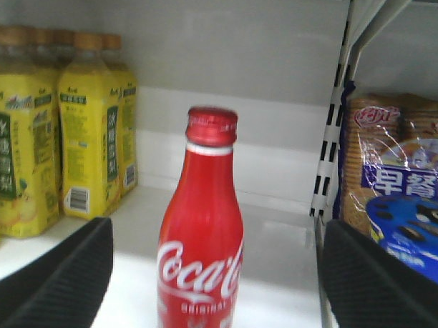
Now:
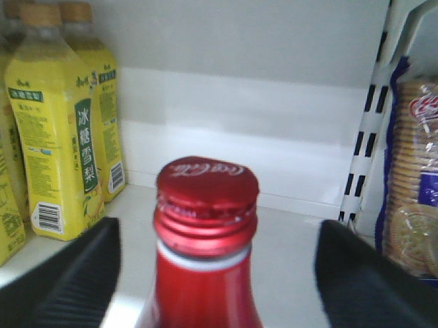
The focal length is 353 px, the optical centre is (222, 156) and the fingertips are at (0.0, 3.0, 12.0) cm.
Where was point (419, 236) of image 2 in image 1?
[362, 212]
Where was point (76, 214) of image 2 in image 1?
[100, 198]
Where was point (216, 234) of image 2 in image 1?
[216, 132]
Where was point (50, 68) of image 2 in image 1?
[93, 79]
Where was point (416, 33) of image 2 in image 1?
[357, 64]
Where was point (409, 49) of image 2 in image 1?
[354, 75]
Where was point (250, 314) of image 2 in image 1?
[231, 188]
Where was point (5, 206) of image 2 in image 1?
[48, 186]
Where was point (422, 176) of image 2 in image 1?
[364, 167]
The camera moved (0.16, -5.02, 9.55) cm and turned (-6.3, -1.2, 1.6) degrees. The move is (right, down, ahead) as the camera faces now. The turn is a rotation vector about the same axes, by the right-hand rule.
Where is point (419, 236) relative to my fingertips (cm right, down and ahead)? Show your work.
Match in image 1: (362, 212)
Lens distortion: small
Without the rotation = (362, 212) rotated by (6.3, 1.2, -1.6) degrees = (370, 169)
Disparity in y = 169 - 236 = -67 px
Pixels from centre = 169 - 156 = 13 px
Depth = (focal length * move down - pixels from centre * move ahead) / disparity = (353 * (-5.02) - 13 * 9.55) / (-67) = (-1772.06 - 124.15) / (-67) = -1896.21 / (-67) = 28.3 cm
Right of the camera: about 15.6 cm
Down from the camera: about 6.3 cm
From the fingertips = (right, down, depth) - fingertips = (15.6, 6.3, 28.3) - (0.0, 3.0, 12.0) = (15.6, 3.3, 16.3) cm
If I closed now, would that point be between the fingertips? no
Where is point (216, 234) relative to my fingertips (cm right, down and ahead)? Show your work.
Match in image 1: (216, 132)
Lens distortion: small
Without the rotation = (216, 132) rotated by (6.3, 1.2, -1.6) degrees = (222, 93)
Disparity in y = 93 - 234 = -141 px
Pixels from centre = 93 - 156 = -63 px
Depth = (focal length * move down - pixels from centre * move ahead) / disparity = (353 * (-5.02) - (-63) * 9.55) / (-141) = (-1772.06 - (-601.65)) / (-141) = -1170.41 / (-141) = 8.3 cm
Right of the camera = (x - centre x) * depth / focal length = (216 - 222) * 8.3 / 353 = -0.1 cm
Down from the camera = (y - centre y) * depth / focal length = (234 - 156) * 8.3 / 353 = 1.8 cm
From the fingertips = (right, down, depth) - fingertips = (-0.1, 1.8, 8.3) - (0.0, 3.0, 12.0) = (-0.1, -1.2, -3.7) cm
If I closed now, would that point be between the fingertips? no
